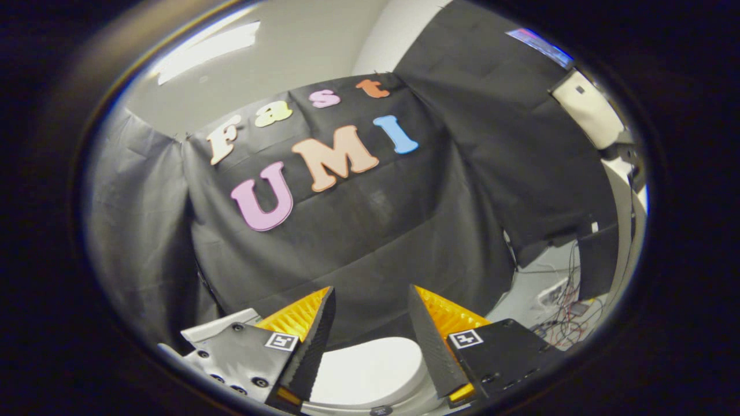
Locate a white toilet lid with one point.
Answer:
(370,372)

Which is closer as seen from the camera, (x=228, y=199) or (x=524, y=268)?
(x=228, y=199)

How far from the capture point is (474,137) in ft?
2.920

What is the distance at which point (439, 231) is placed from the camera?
2.730 feet

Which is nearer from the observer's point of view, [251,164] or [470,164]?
[251,164]

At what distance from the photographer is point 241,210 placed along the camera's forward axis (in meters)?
0.703

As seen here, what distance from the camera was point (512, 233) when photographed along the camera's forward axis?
2.923 ft

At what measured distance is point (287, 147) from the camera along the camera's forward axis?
2.565 ft

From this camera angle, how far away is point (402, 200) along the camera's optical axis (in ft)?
2.731

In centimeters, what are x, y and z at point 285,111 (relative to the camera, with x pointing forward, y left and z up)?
(82.7, 50.2, 67.8)

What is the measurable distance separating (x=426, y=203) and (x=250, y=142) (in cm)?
96.7

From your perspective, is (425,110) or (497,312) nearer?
(497,312)

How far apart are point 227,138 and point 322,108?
59.1 cm

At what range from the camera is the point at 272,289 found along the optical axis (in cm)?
63.9

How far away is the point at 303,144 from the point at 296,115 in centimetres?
26.8

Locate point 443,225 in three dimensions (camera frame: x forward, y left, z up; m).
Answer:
(0.845, -0.324, -0.051)

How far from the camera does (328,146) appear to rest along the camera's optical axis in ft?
2.668

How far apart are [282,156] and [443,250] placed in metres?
0.899
